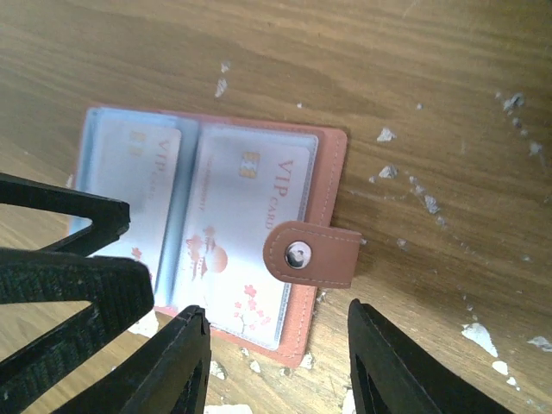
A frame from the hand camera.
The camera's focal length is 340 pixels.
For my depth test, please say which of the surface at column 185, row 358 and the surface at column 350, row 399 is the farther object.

The surface at column 350, row 399.

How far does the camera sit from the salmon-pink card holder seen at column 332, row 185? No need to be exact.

143 mm.

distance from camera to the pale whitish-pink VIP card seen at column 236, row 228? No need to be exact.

153 mm.

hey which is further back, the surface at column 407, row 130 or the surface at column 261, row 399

The surface at column 261, row 399.

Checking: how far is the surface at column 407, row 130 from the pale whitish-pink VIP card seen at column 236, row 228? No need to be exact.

83 mm.

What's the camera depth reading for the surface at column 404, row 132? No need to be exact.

134 mm.

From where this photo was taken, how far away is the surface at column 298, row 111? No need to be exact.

152 mm.

